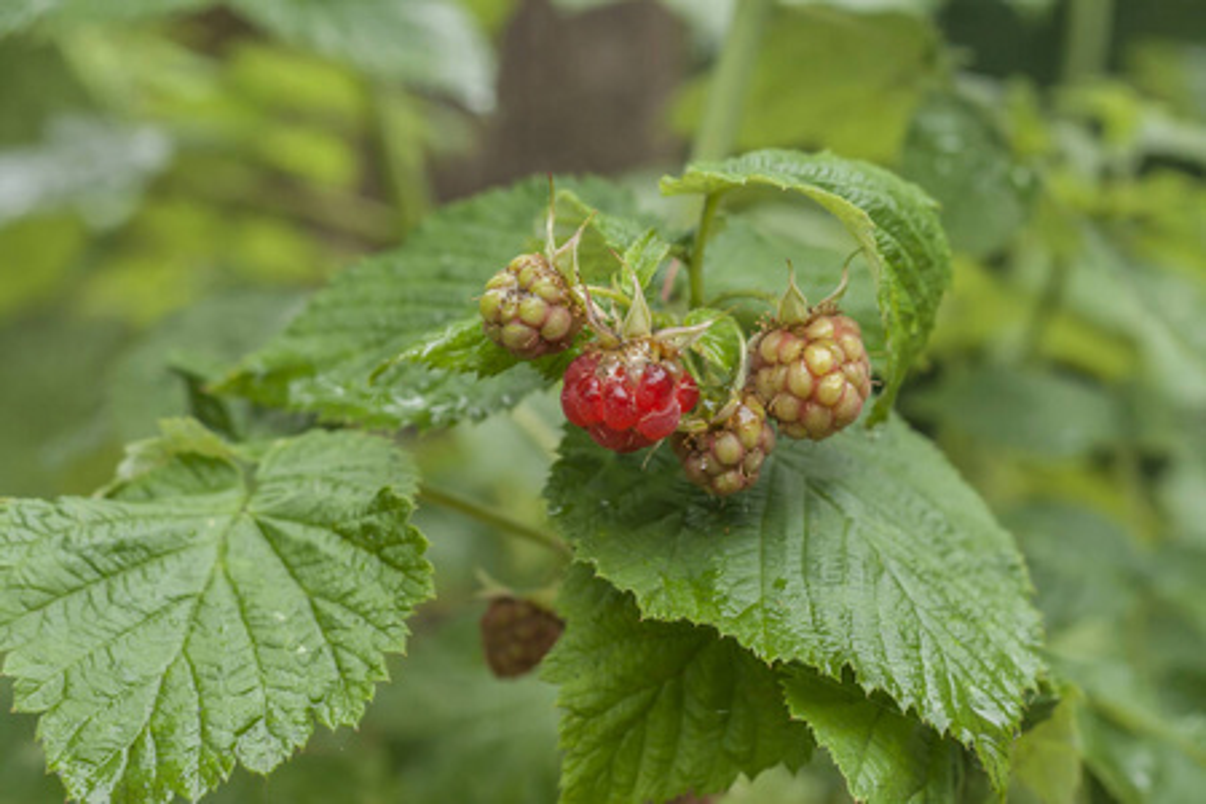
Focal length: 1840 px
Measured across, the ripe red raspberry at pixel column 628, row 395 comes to 1.5 centimetres.
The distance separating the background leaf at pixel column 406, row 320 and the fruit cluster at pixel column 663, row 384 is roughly 7.1 centimetres.
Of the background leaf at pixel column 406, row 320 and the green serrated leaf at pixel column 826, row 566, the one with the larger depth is the background leaf.
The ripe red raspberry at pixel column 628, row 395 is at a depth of 20.2 centimetres.
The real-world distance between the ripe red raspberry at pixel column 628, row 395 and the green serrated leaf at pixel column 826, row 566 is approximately 3.9 centimetres.
